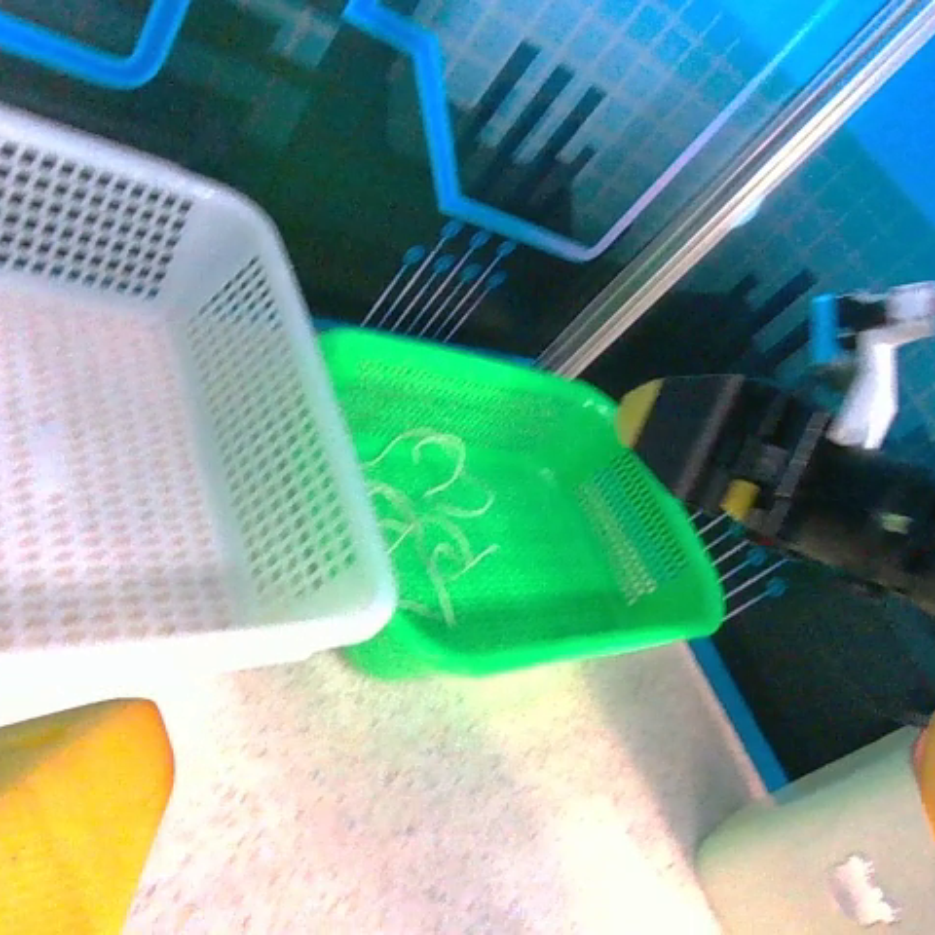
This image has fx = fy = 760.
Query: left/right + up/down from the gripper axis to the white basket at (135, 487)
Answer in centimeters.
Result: Go 25.0 cm left and 14.8 cm down.
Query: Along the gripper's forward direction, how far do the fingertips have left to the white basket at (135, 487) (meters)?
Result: About 0.333 m, forward only.
